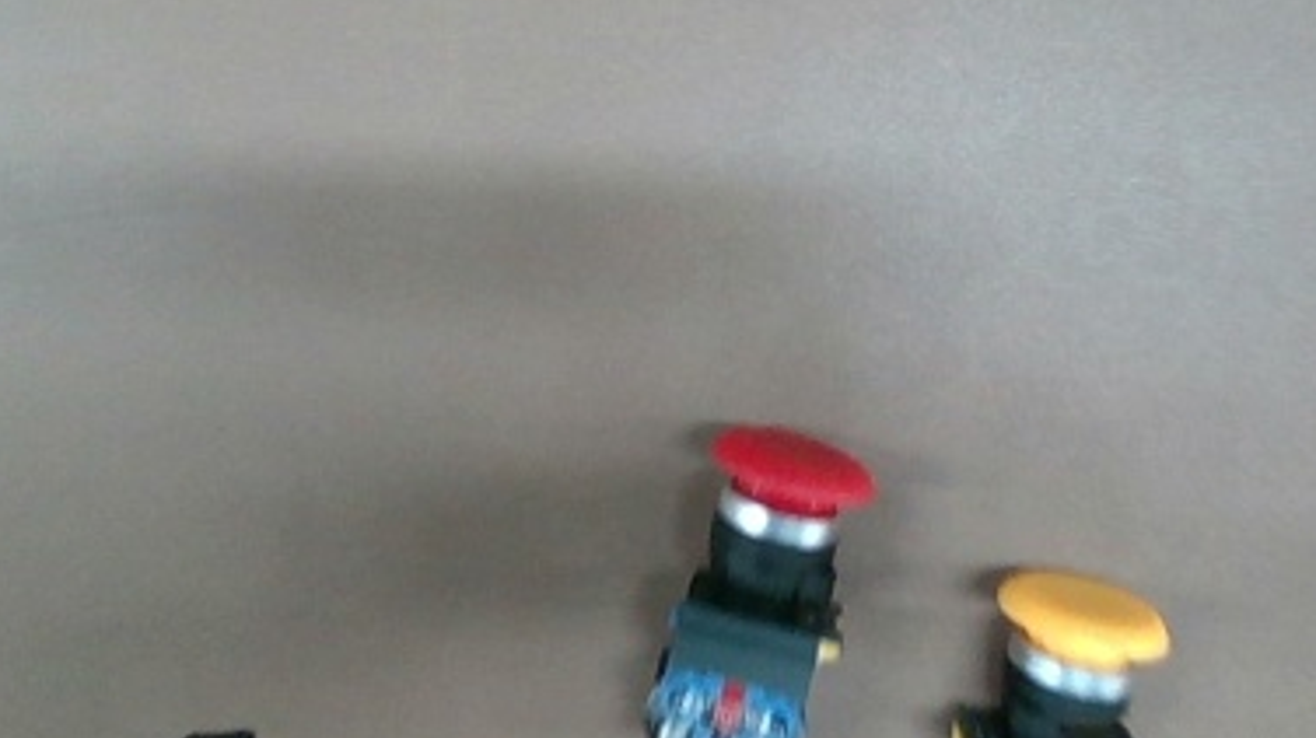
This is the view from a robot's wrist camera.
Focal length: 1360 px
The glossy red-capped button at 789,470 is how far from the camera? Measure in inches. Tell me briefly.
11.9 inches, roughly.

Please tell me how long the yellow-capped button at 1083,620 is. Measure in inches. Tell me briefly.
It comes to about 1.5 inches.

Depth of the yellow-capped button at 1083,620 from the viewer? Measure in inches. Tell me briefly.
Its depth is about 11.8 inches.

